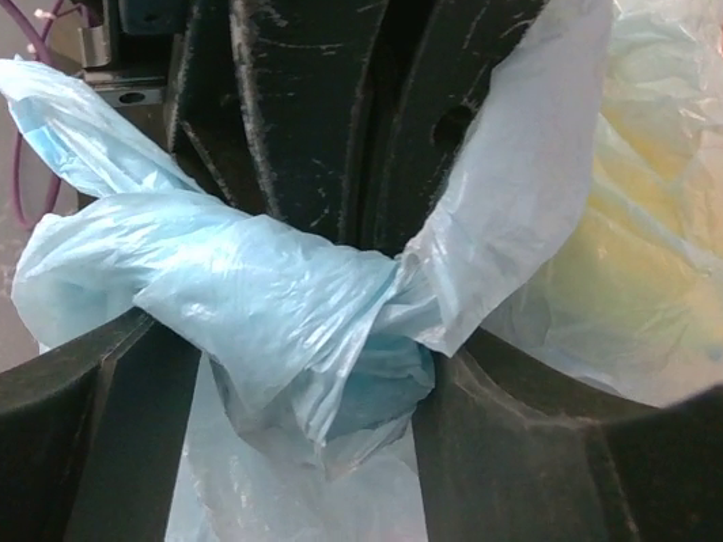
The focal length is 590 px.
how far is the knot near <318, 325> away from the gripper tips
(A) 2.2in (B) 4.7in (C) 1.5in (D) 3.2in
(A) 2.2in
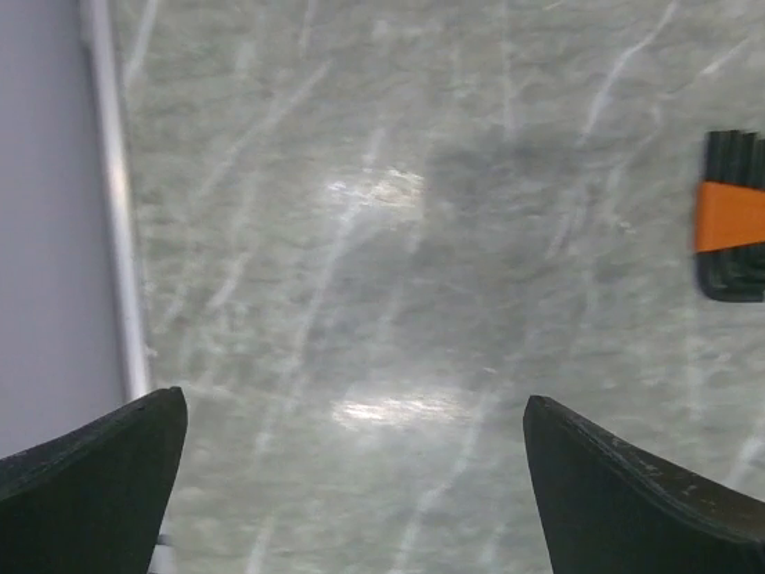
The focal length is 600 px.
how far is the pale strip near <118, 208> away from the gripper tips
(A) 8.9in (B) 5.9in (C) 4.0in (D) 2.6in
(A) 8.9in
